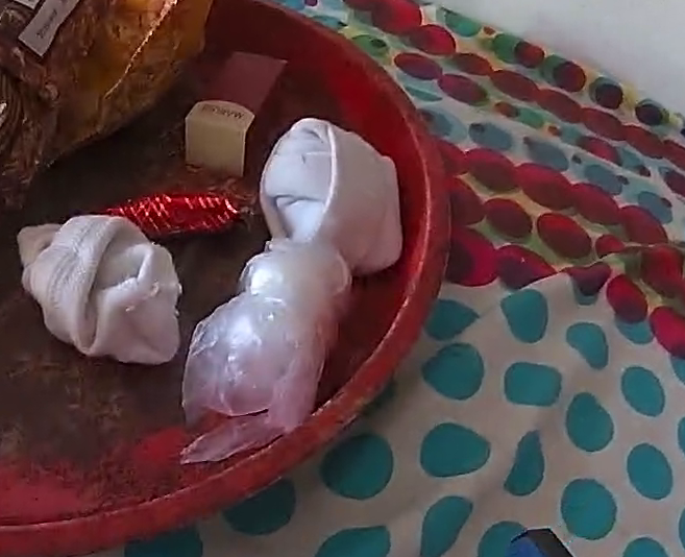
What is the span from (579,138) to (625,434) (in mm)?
217

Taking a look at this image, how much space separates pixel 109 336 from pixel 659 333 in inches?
10.67

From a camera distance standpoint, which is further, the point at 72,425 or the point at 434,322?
the point at 434,322

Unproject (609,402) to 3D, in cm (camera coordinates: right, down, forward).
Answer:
(12.8, 5.4, 28.0)

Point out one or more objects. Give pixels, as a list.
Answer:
- tray (404, 289)

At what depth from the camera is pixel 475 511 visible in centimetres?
23.6

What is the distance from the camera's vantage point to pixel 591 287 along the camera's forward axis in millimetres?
323

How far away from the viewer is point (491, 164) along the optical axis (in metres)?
0.372

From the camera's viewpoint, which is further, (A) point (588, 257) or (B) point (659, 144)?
(B) point (659, 144)

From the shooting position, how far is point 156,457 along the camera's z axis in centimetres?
22.2

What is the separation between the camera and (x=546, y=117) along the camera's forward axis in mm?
416

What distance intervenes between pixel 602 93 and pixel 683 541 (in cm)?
31.7

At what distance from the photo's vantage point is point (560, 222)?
1.151ft

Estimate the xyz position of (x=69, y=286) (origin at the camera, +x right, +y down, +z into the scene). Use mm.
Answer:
(-98, 2, 216)

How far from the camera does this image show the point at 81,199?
0.296 m

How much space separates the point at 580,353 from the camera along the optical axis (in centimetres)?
29.5

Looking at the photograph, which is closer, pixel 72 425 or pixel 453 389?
pixel 72 425

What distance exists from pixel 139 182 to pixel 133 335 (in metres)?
0.112
